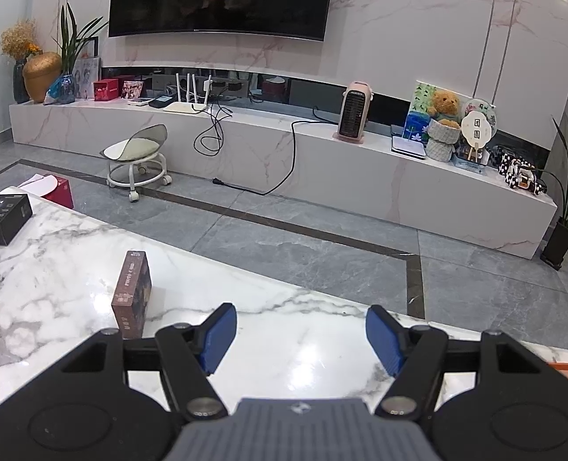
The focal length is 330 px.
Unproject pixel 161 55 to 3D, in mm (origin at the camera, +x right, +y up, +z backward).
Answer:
(-690, 967, -1564)

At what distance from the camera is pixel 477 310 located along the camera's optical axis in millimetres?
987

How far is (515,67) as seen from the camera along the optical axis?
1095 millimetres

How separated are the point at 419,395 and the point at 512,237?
5.119 feet

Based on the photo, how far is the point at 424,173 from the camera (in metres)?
1.249

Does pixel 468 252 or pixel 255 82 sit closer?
pixel 468 252

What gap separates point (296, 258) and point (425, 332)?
1.059 m

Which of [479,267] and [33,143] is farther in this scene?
[33,143]

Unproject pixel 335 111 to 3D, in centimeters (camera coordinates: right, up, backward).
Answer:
(24.8, 59.0, -155.9)

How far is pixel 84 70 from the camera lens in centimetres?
166.2

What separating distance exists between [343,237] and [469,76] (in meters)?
0.943

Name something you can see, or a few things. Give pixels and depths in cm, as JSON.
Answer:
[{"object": "table", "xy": [66, 271], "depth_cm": 39.6}, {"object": "brown box", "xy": [133, 294], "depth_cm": 31.1}]

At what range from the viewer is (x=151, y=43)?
1.534 m

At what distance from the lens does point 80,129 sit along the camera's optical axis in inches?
64.47

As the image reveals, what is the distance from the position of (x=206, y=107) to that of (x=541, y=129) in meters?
1.648

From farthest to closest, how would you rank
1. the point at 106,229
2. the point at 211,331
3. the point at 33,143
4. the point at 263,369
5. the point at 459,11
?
the point at 33,143, the point at 459,11, the point at 106,229, the point at 263,369, the point at 211,331

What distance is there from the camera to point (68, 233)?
1.529 feet

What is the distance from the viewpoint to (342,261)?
3.773 feet
